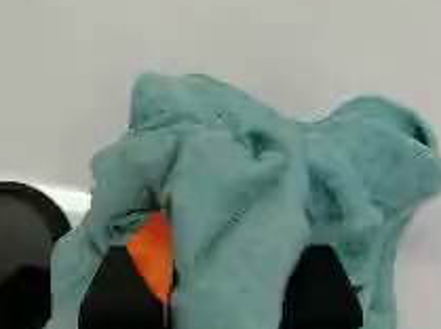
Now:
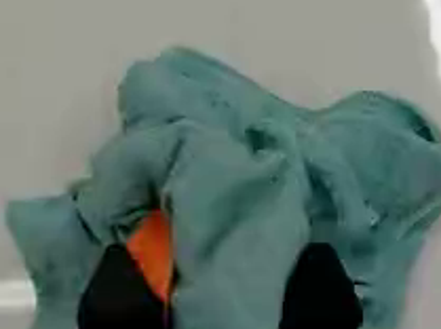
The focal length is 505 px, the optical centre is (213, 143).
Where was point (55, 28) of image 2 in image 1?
out of view
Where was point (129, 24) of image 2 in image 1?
out of view
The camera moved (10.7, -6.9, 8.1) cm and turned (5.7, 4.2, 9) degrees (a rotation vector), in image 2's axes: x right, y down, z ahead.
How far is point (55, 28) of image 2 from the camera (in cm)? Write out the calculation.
Match in image 1: out of view, so can't triangulate
Depth ~ 26.9 cm
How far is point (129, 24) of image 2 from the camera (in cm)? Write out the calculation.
Match in image 1: out of view, so can't triangulate
Depth ~ 26.9 cm
